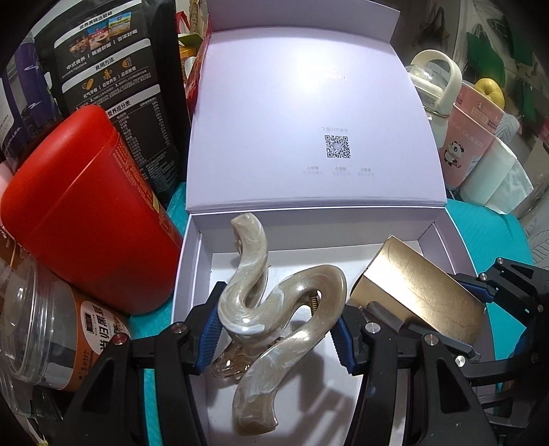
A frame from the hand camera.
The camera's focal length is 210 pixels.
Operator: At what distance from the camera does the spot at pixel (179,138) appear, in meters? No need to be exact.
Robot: 0.18 m.
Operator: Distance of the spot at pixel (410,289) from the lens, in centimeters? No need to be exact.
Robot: 11 cm.
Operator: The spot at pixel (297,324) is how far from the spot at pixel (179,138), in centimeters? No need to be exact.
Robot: 20 cm.
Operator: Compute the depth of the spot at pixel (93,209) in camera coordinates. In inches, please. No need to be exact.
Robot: 3 in.
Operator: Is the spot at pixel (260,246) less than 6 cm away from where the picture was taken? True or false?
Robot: False.
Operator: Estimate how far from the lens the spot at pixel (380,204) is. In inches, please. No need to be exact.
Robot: 6 in.
